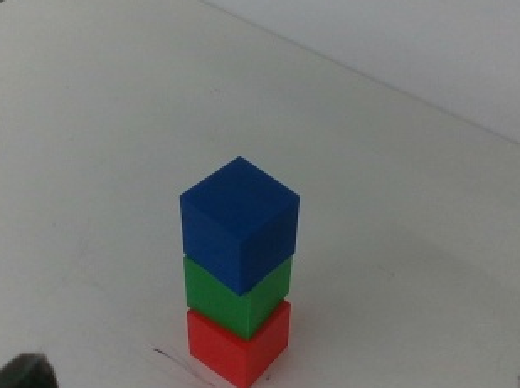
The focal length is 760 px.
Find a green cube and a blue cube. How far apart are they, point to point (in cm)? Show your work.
Green cube: at (238, 311), depth ≈ 45.8 cm
Blue cube: at (238, 209), depth ≈ 42.4 cm
Difference in the image plane ≈ 6.2 cm
Depth difference = 45.8 − 42.4 = 3.4 cm
Distance = √(difference in the image plane² + depth difference²) = √(6.2² + 3.4²) = 7.1 cm
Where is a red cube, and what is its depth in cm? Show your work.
Position in the image: (238, 356)
Edges: (190, 352), (287, 343)
Apparent size = √((287 − 190)² + (352 − 343)²) = 97 px
Real size ≈ 6.7 cm
Distance from the camera = focal length × real size ÷ apparent size = 760 × 6.7 ÷ 97 = 52.5 cm
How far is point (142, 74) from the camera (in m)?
0.771
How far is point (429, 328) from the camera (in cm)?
55.4
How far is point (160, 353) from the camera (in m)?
0.535
